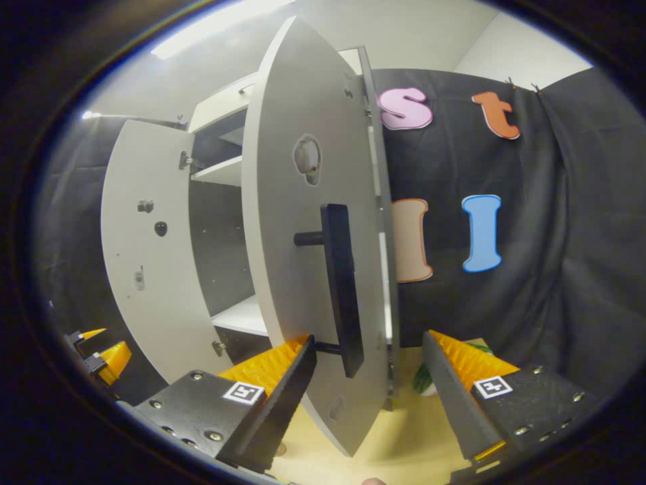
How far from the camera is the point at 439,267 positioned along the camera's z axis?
596 millimetres

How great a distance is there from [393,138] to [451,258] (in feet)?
1.582

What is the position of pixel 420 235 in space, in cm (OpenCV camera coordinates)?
(29.6, -2.6, 60.4)

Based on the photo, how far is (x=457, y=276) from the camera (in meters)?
0.579

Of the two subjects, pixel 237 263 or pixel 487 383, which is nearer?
pixel 487 383

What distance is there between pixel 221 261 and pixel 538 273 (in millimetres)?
1085

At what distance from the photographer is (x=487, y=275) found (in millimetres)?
542

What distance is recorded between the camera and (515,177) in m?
0.472

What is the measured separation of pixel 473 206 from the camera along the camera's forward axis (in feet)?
1.774

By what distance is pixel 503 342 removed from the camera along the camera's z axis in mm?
529

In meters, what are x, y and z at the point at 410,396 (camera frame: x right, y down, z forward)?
(0.235, 0.531, 0.448)

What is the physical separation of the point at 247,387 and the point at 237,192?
0.729m

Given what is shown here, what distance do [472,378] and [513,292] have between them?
2.440 feet

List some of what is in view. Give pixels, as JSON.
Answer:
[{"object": "black handle", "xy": [343, 289]}]

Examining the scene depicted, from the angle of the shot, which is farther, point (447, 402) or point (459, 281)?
point (459, 281)

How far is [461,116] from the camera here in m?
0.505

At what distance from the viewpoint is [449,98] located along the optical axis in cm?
50.6
